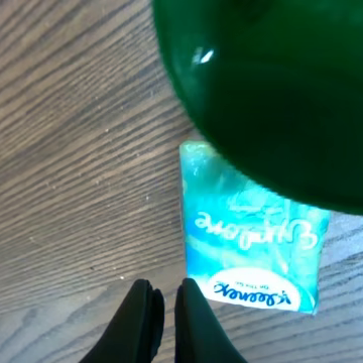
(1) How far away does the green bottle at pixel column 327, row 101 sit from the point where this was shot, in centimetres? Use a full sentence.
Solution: The depth of the green bottle at pixel column 327, row 101 is 12.2 cm.
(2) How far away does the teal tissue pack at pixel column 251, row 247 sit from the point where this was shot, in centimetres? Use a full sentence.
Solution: The depth of the teal tissue pack at pixel column 251, row 247 is 12.3 cm.
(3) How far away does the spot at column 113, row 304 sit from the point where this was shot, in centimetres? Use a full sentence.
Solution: The depth of the spot at column 113, row 304 is 19.6 cm.
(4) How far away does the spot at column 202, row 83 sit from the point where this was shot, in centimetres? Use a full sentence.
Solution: The depth of the spot at column 202, row 83 is 12.9 cm.
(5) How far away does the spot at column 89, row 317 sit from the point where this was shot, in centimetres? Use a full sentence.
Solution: The depth of the spot at column 89, row 317 is 20.7 cm.
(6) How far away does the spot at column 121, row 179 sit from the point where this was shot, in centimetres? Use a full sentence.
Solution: The depth of the spot at column 121, row 179 is 15.8 cm.
